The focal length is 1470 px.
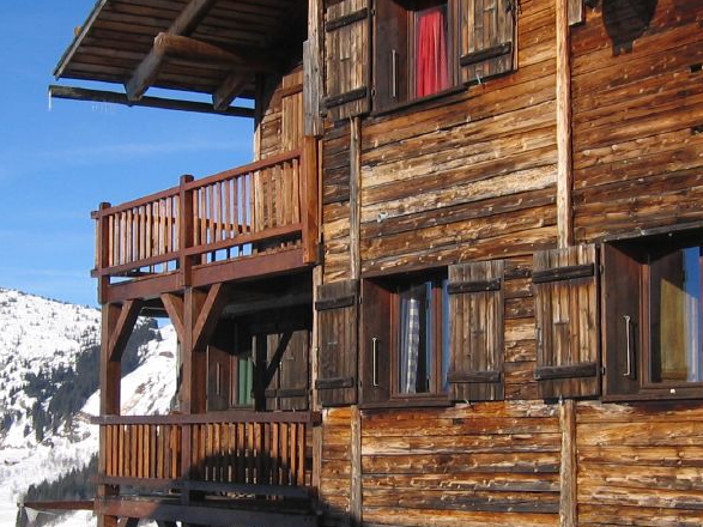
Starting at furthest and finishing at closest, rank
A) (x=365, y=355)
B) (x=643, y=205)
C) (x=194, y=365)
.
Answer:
(x=194, y=365)
(x=365, y=355)
(x=643, y=205)

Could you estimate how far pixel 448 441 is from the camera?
41.2ft

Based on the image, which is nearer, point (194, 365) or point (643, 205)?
point (643, 205)

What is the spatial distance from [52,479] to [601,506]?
4383 cm

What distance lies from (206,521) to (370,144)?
473cm

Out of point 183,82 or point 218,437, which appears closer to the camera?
point 218,437

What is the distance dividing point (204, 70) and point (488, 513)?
346 inches

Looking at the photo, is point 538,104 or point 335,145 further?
point 335,145

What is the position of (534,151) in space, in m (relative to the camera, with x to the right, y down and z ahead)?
(1.49, -0.91, 11.87)

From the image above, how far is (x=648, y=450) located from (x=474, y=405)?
6.48 ft

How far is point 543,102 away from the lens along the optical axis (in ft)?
38.8

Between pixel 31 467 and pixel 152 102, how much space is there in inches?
1568

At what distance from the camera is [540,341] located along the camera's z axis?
37.7 ft

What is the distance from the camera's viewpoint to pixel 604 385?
11.0 m

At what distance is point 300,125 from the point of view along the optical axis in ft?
58.1

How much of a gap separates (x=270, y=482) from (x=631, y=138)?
18.8 feet

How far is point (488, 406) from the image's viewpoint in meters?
12.2

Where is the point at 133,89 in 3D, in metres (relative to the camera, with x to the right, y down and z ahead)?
(-2.76, -2.21, 18.71)

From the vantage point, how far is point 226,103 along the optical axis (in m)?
19.6

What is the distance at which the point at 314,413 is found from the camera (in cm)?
1411

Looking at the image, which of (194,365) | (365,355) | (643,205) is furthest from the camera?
(194,365)

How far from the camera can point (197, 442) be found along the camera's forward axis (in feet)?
52.6

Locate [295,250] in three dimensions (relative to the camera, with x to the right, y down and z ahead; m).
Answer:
(-0.56, -0.12, 14.56)
